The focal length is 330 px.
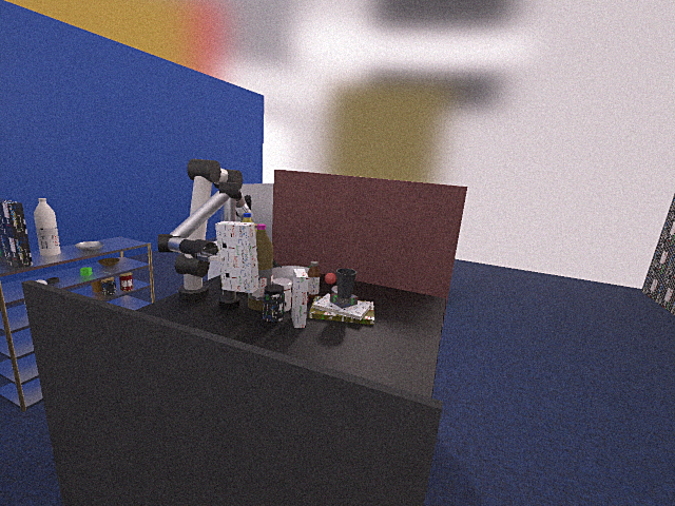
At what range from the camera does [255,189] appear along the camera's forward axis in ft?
8.870

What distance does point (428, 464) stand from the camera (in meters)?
0.531

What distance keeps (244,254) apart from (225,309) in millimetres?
439

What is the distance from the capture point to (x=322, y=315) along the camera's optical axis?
3.849 feet

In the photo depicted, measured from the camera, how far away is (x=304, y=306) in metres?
1.085

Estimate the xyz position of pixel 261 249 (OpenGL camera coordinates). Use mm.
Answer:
(-267, 13, -1148)

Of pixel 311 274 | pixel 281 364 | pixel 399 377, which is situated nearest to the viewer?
pixel 281 364

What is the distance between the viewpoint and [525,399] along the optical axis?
6.994ft

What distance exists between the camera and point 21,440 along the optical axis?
5.101 ft

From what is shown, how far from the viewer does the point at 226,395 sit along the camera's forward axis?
659mm

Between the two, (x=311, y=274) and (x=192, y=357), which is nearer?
(x=192, y=357)

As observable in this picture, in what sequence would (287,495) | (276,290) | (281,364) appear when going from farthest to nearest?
(276,290) → (287,495) → (281,364)

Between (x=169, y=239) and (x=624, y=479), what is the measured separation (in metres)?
2.304

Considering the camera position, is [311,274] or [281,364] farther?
[311,274]

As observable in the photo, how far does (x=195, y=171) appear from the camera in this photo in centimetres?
122.0

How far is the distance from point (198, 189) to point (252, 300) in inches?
18.20

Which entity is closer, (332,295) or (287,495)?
(287,495)

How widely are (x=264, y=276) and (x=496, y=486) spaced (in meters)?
1.441

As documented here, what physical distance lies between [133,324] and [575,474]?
81.03 inches

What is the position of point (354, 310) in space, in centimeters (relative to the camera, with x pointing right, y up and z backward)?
(6.3, -20.8, -119.2)

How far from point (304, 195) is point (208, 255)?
1016 mm

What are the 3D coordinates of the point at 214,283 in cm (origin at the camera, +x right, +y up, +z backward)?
(-53.4, -13.1, -142.9)

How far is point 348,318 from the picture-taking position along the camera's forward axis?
1.168 m
